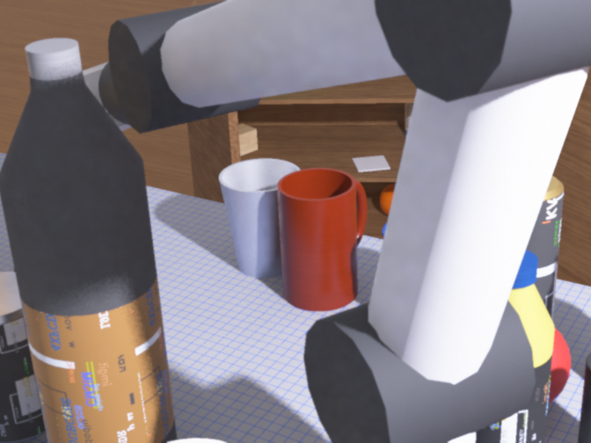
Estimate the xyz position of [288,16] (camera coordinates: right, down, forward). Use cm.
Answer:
(-0.3, -10.5, 51.3)

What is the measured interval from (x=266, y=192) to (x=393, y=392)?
0.432 meters

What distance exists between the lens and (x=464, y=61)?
360mm

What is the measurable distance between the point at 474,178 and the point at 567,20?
0.087 metres

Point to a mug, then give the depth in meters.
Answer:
[320,237], 0.861 meters

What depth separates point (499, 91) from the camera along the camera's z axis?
0.385 m

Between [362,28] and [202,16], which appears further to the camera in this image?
[202,16]

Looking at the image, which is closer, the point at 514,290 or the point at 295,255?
the point at 514,290

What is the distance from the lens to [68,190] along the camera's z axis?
57.6 cm

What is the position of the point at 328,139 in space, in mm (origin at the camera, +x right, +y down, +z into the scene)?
(66, -164, 2001)

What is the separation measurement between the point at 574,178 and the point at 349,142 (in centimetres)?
45.9

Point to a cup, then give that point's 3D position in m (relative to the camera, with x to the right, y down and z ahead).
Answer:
(255,214), at (-0.036, -0.007, 0.913)

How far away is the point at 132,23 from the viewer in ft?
2.379

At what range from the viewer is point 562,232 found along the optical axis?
70.51 inches

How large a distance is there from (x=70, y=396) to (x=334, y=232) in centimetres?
30.2

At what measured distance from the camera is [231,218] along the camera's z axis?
36.68 inches

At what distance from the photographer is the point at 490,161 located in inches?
15.98

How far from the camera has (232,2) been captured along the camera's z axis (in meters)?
0.615
